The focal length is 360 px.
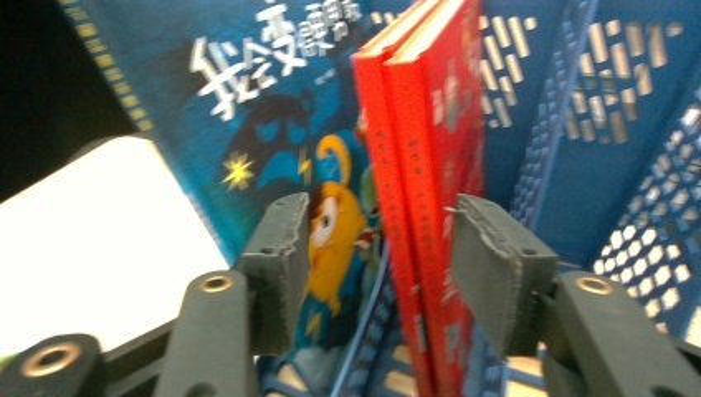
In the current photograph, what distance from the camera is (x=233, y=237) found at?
0.167 m

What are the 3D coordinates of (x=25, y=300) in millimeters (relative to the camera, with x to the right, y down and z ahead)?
(-323, 101, 356)

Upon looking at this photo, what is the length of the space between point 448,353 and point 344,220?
10.8cm

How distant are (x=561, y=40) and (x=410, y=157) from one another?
0.165m

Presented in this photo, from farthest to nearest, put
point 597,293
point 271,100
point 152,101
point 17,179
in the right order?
point 17,179, point 271,100, point 152,101, point 597,293

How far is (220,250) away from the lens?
163 mm

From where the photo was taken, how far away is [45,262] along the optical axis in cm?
39.4

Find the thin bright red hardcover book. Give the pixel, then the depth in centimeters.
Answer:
(430, 141), 13.3 centimeters

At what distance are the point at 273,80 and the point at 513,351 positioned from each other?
0.164 meters

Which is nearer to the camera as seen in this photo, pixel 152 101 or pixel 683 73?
pixel 152 101

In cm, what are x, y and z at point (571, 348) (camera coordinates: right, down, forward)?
(3.8, 2.5, 6.1)

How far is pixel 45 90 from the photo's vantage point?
4.364ft

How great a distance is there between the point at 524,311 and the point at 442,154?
0.290 ft

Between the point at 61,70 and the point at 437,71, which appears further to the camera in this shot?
the point at 61,70

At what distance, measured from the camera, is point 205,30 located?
0.150m

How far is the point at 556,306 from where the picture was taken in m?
0.066

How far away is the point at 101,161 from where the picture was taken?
1.833 feet

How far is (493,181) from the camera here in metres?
0.332
